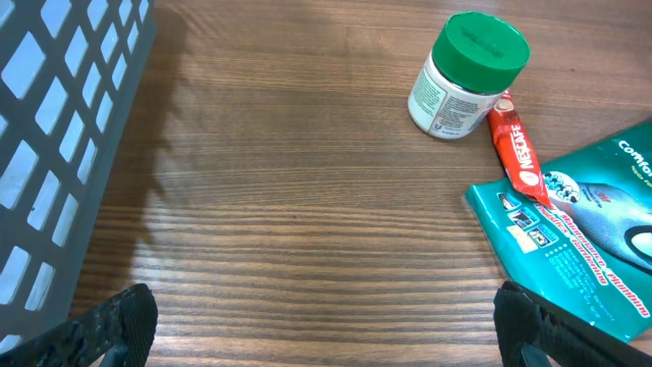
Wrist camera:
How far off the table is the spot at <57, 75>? 9.8 cm
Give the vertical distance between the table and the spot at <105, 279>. 0.0 cm
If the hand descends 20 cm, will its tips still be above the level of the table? nope
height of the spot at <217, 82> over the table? 0.0 cm
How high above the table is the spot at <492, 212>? 1.6 cm
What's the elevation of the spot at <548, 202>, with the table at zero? 1.7 cm
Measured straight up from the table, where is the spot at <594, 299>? 2.1 cm
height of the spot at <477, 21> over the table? 8.6 cm
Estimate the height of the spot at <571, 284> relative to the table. 2.0 cm
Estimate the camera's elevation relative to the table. 22.2 cm
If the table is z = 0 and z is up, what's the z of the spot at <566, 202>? 1.6 cm
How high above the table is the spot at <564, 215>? 1.7 cm
